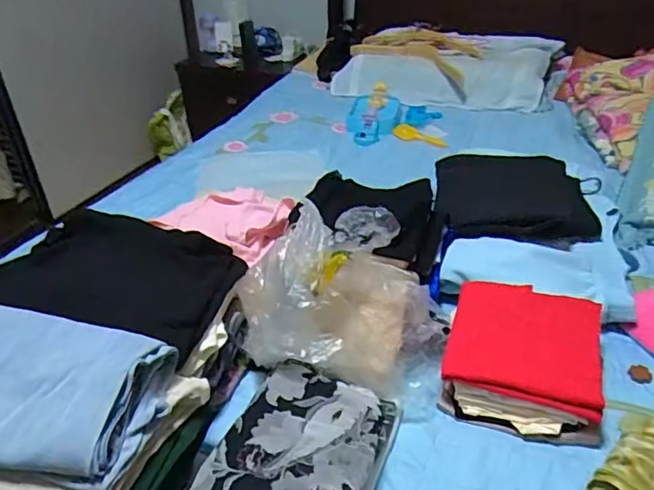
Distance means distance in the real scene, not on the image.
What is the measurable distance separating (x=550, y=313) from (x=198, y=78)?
1.947 meters

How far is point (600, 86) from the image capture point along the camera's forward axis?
1526 millimetres

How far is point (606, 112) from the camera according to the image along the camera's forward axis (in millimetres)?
1387

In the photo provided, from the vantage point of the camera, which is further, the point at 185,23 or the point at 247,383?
the point at 185,23

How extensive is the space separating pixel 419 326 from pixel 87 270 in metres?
0.435

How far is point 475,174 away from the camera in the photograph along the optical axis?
109.7cm

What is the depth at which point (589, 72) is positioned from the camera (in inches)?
63.03

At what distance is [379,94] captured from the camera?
167.5cm

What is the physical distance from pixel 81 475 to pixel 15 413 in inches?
3.80

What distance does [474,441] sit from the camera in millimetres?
682

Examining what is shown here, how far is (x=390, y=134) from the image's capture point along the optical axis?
154.0 centimetres

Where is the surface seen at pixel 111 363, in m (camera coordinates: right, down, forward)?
(-0.214, 0.117, 0.544)

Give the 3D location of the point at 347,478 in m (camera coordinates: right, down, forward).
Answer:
(0.021, 0.239, 0.563)

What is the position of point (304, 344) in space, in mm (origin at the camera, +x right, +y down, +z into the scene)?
(-27, 123, 681)

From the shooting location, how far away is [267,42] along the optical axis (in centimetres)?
229.9

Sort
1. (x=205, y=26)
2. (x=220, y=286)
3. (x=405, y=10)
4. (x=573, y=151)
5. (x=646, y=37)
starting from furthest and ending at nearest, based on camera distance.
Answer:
1. (x=205, y=26)
2. (x=405, y=10)
3. (x=646, y=37)
4. (x=573, y=151)
5. (x=220, y=286)

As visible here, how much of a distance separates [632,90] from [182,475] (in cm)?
141.1

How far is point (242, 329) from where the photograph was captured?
0.766 m

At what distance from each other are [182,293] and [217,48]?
1.801 m

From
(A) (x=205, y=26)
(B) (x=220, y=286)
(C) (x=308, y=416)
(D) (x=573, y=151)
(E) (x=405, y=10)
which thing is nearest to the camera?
(C) (x=308, y=416)

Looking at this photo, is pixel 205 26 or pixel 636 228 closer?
pixel 636 228

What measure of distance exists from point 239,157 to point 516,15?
1.182 meters

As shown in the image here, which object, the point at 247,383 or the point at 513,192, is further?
the point at 513,192
